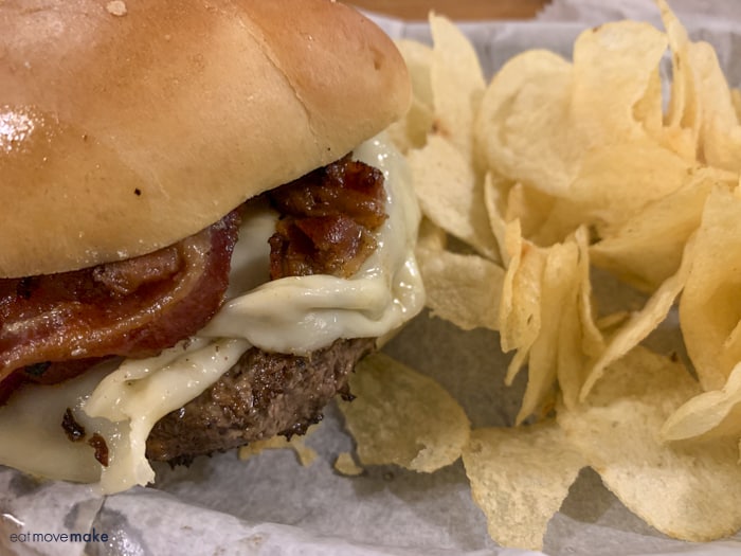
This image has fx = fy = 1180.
the kettle-cooked potato chip at (x=403, y=417) width (m):
0.04
